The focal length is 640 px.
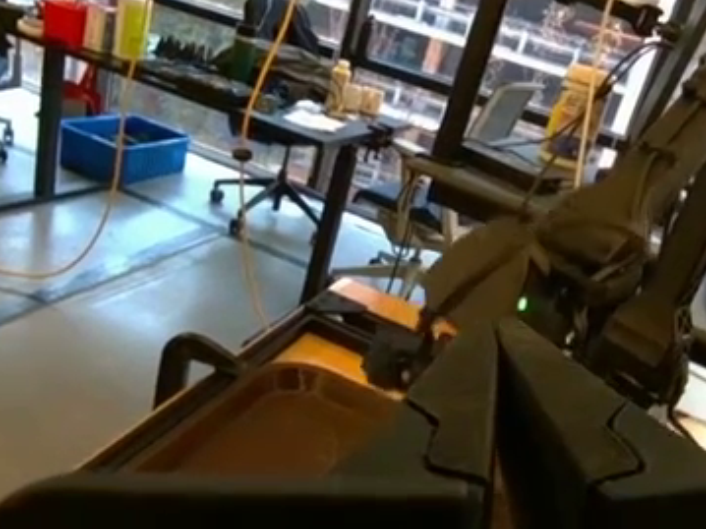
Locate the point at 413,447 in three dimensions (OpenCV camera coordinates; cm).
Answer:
(0.6, 1.8, 6.5)

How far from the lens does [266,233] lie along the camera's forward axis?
122.33 inches

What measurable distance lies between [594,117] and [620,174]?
0.771m

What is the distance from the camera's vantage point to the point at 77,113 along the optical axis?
140.75 inches

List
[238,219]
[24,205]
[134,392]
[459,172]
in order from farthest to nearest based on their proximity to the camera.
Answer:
[238,219] > [24,205] > [134,392] > [459,172]

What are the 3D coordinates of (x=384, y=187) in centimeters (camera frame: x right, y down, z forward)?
(13.1, -31.0, 255.7)

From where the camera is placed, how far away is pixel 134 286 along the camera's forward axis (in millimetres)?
2386

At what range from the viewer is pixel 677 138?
1.547ft

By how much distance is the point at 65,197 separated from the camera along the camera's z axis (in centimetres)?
292.0

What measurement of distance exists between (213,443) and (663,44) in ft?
3.139

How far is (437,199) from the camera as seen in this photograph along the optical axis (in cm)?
107.1

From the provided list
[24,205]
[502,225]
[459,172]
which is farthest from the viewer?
[24,205]

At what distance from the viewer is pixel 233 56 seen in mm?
2231

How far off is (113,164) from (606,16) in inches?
100.75

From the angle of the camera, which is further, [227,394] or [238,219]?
[238,219]

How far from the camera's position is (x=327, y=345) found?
740mm

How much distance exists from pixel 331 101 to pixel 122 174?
1.339 m

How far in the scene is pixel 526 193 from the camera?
40.62 inches

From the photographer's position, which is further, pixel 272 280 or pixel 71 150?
pixel 71 150

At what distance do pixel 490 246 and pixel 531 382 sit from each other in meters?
0.339

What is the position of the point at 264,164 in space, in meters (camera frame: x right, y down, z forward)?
(-0.486, -0.563, 3.602)

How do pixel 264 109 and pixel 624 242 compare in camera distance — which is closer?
pixel 624 242

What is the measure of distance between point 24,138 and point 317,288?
1838 mm
